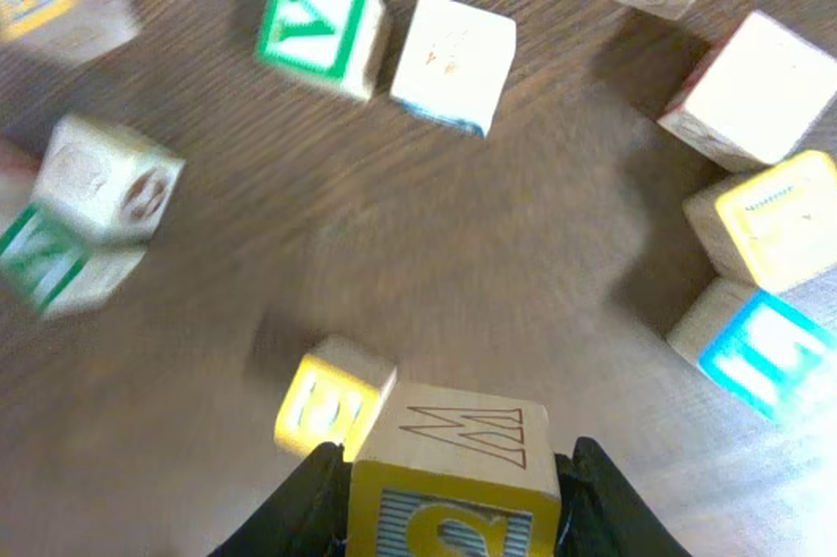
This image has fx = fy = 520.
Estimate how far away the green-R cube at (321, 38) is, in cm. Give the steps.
Physical size ≈ 4.0 cm
Opposite edges: (262, 24), (382, 53)
Apparent size = √((382 - 262)² + (53 - 24)²) = 123 px
Distance from the camera = focal length × physical size / apparent size = 520 × 4.0 / 123 = 16.9 cm
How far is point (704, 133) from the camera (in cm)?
15.7
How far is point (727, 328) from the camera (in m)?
0.155
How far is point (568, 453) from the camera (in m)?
0.198
